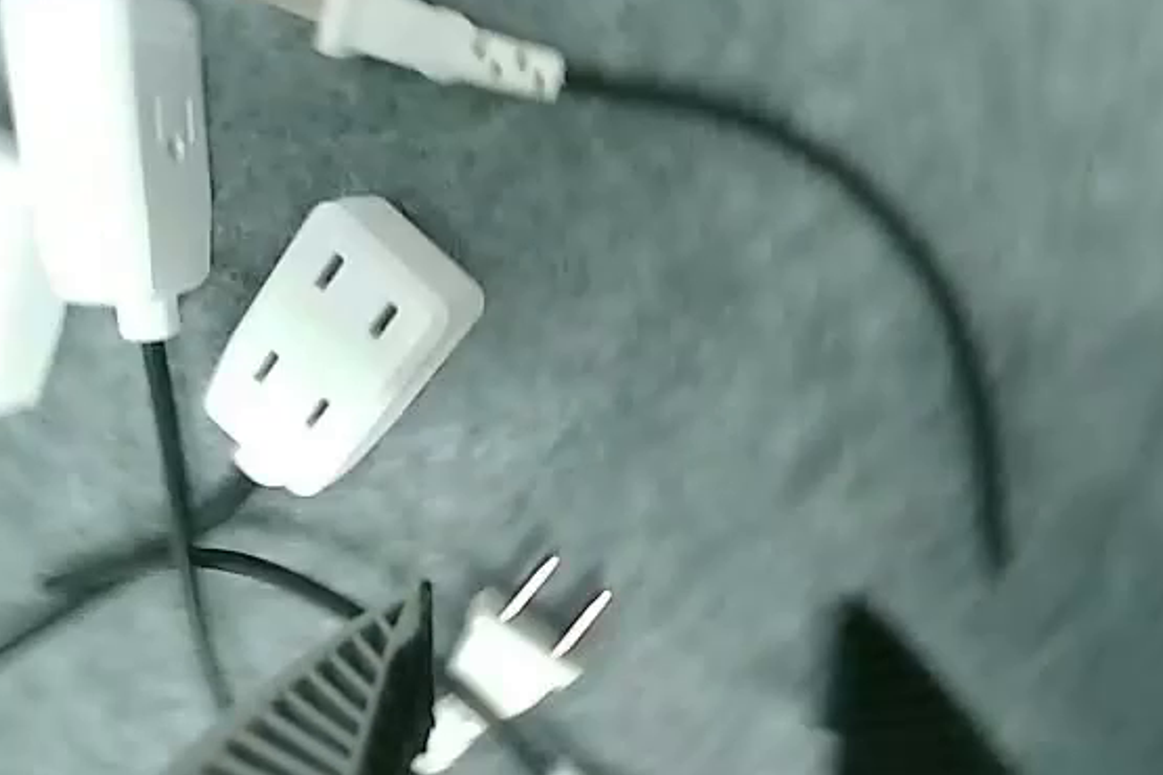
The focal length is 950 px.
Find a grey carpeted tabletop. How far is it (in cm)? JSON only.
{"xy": [767, 390], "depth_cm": 15.8}
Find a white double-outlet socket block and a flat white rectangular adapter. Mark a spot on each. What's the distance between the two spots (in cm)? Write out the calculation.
White double-outlet socket block: pixel (338, 346), depth ≈ 15.1 cm
Flat white rectangular adapter: pixel (103, 141), depth ≈ 14.8 cm
Difference across the image ≈ 4.7 cm
Depth difference = 15.1 - 14.8 = 0.3 cm
Straight-line distance = sqrt(difference across the image^2 + depth difference^2) = sqrt(4.7^2 + 0.3^2) = 4.7 cm
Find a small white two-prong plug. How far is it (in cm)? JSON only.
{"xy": [506, 658], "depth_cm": 17.7}
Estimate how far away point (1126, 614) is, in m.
0.165
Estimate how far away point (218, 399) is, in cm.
15.8
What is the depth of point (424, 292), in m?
0.146
